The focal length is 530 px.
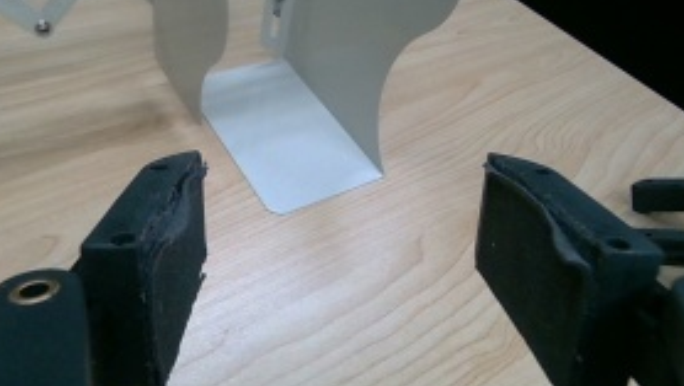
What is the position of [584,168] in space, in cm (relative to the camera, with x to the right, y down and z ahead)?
(17.9, -1.9, 41.6)

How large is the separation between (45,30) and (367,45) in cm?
19.3

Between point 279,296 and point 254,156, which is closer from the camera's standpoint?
point 279,296

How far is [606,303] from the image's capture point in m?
0.073

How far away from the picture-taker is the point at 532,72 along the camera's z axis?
1.607 ft

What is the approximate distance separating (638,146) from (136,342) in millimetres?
468

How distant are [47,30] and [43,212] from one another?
108mm

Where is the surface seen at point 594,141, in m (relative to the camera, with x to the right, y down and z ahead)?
(0.199, -0.042, 0.443)

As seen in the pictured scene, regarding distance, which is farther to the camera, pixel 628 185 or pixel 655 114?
pixel 655 114

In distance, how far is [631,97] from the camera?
0.500 meters

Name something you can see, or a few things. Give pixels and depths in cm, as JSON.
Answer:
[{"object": "bookend plate", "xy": [311, 28], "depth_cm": 37.0}]

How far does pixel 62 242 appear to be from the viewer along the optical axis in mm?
267

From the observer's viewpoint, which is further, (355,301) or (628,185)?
(628,185)

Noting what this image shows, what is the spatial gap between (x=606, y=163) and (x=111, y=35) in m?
0.390

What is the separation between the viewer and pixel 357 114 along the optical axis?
0.357 meters

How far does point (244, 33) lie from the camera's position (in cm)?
42.6

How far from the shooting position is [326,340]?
0.271m

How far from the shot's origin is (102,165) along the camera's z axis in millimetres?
304
